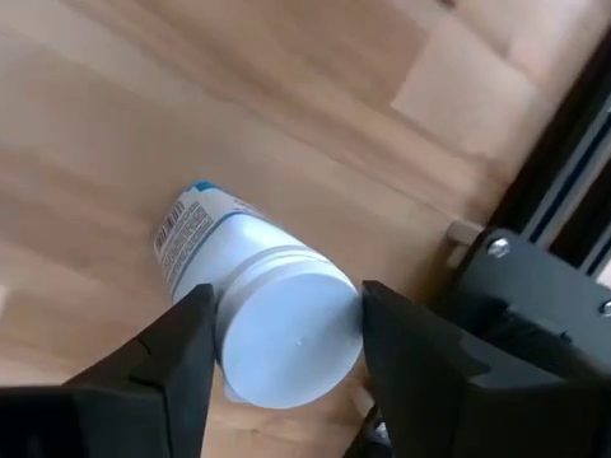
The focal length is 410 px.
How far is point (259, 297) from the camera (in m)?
0.095
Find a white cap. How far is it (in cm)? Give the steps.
Location: (289, 309)
Endpoints: (288, 256), (288, 407)
Span in pixels = 407 - 256 = 151 px
Physical span: about 3.9 cm
Depth = focal length * physical span / span in pixels = 410 * 3.9 / 151 = 10.6 cm
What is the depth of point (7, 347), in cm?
16.3
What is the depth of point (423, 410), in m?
0.071
